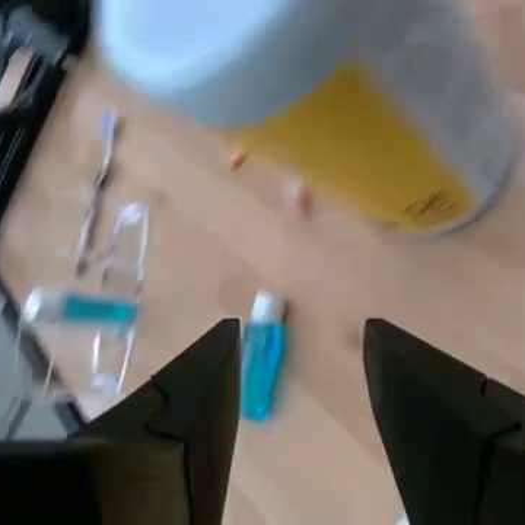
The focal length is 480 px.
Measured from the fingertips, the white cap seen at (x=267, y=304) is 23cm away.
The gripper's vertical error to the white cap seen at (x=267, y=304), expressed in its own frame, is 9cm down.
